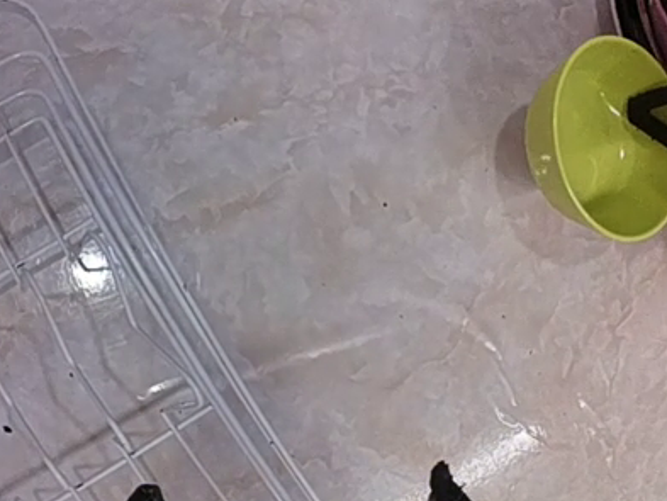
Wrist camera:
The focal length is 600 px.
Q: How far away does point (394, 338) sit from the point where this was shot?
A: 33.8 cm
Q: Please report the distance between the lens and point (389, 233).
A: 34.5 cm
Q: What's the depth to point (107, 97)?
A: 30.8 cm
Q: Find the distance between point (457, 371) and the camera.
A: 34.7 cm
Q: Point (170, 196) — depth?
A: 31.2 cm
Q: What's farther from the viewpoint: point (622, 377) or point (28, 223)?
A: point (622, 377)
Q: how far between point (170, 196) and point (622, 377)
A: 32.1 cm
